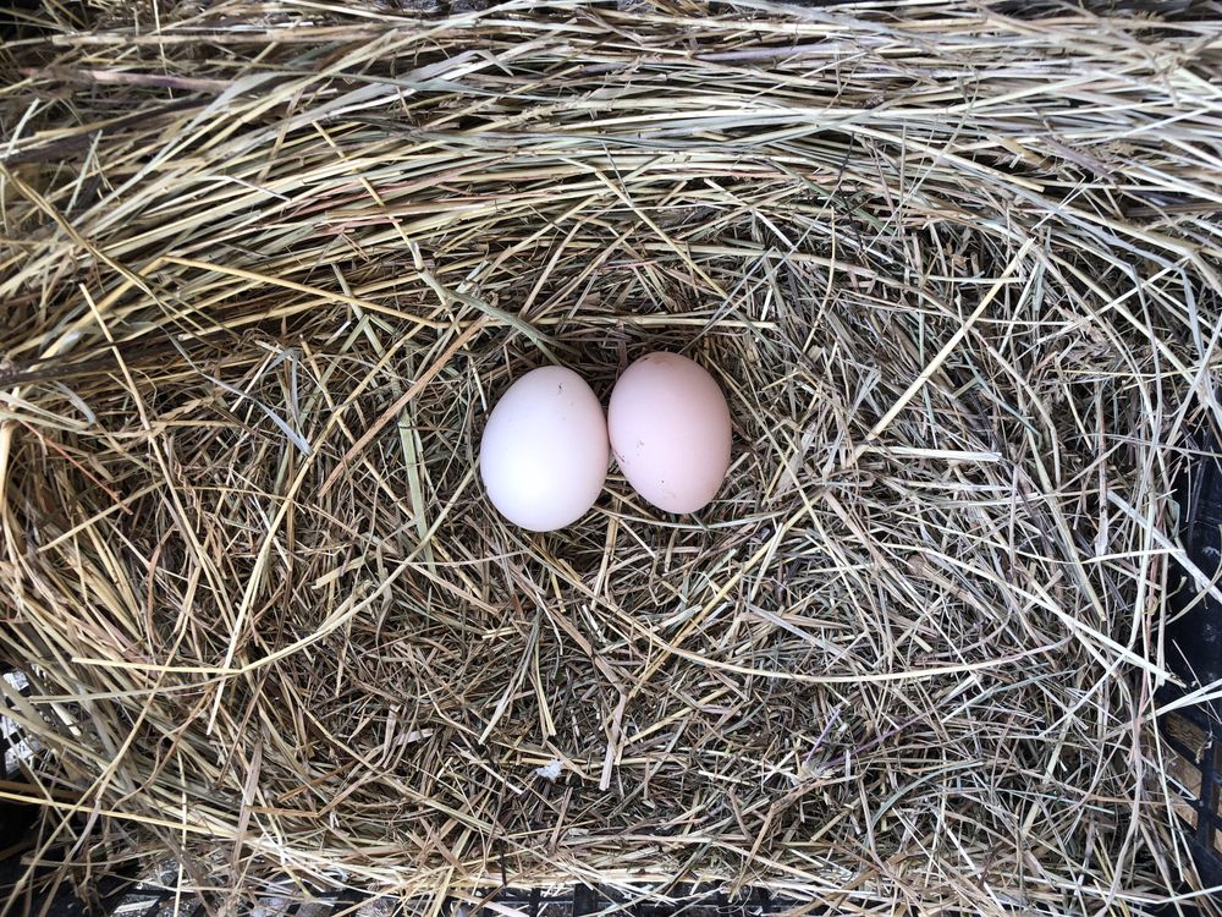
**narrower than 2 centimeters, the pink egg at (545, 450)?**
nope

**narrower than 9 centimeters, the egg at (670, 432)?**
yep

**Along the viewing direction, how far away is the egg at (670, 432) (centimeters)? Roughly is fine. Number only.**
32

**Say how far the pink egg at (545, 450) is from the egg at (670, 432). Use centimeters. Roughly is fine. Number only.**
4

